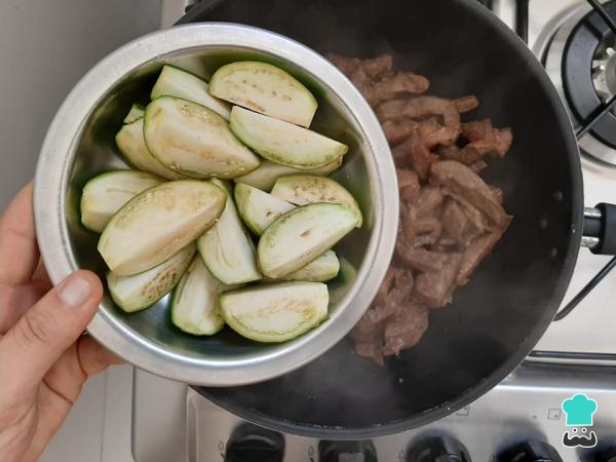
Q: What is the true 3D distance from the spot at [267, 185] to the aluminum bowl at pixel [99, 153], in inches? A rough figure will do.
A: roughly 3 inches
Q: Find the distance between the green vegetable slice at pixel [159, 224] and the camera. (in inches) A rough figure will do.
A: 15 inches.
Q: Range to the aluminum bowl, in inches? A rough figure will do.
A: The aluminum bowl sits about 17 inches away.
